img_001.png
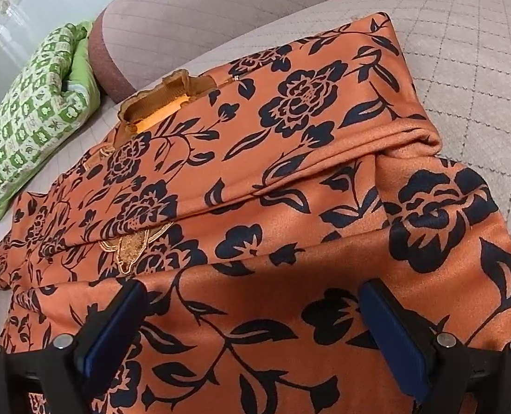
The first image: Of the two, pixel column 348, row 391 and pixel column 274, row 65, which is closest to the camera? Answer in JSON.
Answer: {"result": "pixel column 348, row 391"}
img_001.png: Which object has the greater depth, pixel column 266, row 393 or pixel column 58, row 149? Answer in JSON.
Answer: {"result": "pixel column 58, row 149"}
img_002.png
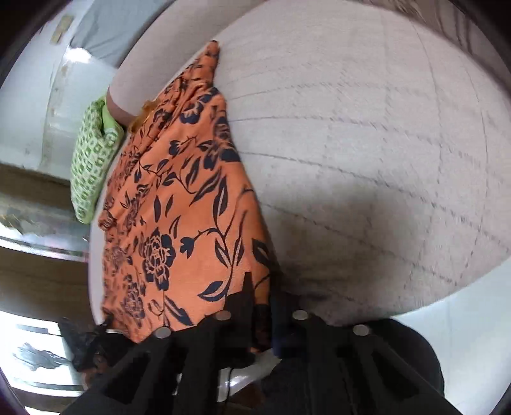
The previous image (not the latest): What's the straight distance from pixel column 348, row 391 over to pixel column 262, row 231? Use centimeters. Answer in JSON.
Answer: {"result_cm": 8.8}
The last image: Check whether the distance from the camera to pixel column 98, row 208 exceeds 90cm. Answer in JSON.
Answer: {"result": false}
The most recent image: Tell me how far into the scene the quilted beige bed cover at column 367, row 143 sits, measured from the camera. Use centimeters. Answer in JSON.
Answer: {"result_cm": 9.3}
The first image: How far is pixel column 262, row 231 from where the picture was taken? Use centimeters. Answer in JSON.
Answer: {"result_cm": 14.6}
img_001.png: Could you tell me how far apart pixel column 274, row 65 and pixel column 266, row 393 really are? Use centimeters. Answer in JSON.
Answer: {"result_cm": 24.2}
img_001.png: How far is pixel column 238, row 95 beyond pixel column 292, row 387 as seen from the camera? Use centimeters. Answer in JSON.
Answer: {"result_cm": 14.9}
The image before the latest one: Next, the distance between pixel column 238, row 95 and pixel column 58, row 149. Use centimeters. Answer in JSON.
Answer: {"result_cm": 50.7}
